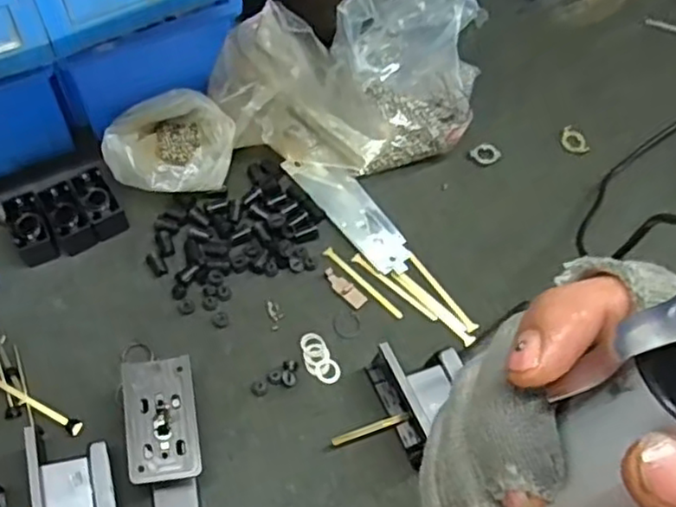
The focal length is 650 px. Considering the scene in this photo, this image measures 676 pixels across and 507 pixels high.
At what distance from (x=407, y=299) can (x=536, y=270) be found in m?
0.104

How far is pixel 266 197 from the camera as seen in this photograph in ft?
1.828

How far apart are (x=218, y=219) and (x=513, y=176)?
255 mm

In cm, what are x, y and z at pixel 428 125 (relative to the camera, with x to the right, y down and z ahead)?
(7.0, -10.2, 57.1)

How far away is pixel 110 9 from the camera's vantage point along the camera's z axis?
40.5 cm

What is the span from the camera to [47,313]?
0.502 m

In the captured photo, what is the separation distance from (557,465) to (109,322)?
401mm

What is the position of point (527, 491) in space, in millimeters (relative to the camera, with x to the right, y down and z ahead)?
(50, 66, 184)

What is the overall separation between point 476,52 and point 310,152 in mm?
194

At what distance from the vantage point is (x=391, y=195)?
58.4 cm

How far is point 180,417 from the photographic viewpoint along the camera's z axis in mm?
427

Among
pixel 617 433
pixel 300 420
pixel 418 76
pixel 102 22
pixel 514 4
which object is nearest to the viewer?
pixel 617 433

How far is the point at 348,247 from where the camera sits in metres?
0.552

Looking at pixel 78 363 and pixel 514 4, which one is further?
pixel 514 4

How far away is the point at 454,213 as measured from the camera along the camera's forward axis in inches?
22.90

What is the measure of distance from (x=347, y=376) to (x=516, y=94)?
31.5 centimetres

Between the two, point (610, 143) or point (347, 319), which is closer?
point (347, 319)

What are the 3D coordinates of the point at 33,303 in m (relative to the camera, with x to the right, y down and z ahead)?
(-0.253, 0.041, 0.505)

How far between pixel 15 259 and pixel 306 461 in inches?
11.68

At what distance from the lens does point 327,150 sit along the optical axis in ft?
1.897

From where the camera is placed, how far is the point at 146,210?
0.545 m

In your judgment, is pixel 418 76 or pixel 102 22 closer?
pixel 102 22

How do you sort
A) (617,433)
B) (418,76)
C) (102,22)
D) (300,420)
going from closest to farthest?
1. (617,433)
2. (102,22)
3. (300,420)
4. (418,76)
